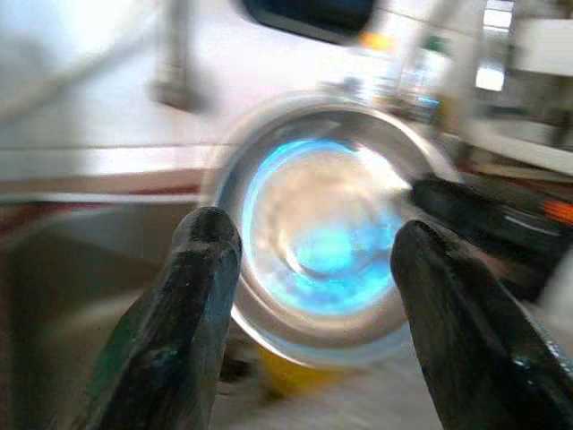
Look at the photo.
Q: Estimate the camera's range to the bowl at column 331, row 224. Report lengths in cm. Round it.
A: 20 cm.
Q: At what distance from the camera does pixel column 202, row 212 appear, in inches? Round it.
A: 4 in.
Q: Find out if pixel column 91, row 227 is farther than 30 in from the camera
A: No.
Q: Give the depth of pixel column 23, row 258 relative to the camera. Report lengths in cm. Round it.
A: 35 cm.
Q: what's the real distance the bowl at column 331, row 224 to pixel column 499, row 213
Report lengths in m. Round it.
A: 0.08 m.
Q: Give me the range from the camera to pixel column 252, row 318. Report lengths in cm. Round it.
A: 18 cm.
